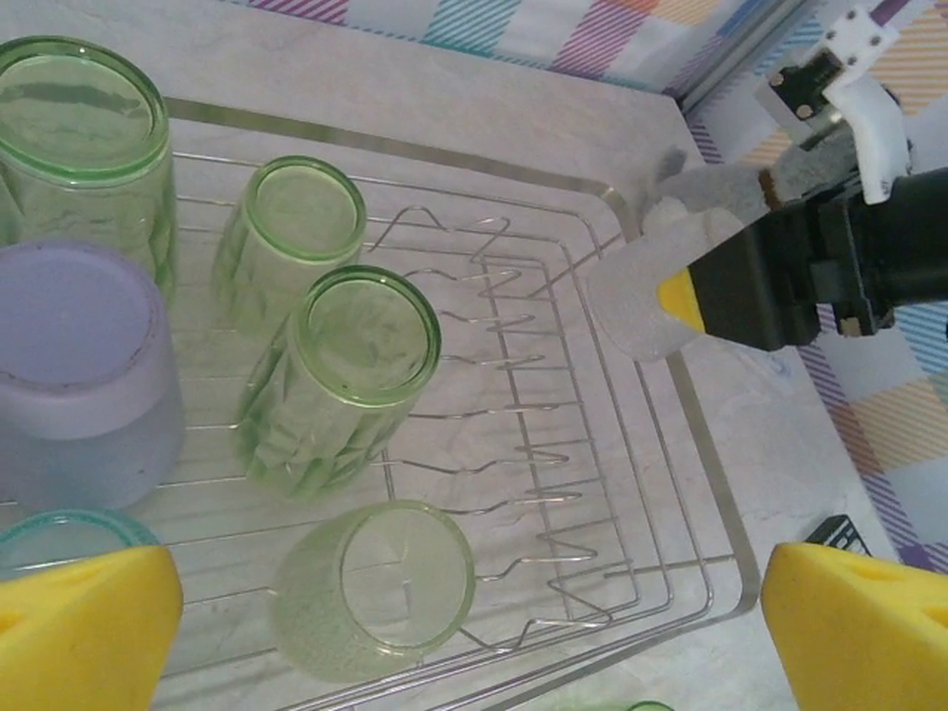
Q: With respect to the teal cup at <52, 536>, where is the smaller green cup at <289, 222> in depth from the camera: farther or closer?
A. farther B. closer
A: A
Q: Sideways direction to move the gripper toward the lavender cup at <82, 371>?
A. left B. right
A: A
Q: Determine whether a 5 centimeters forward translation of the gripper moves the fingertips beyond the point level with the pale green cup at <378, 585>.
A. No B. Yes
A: A
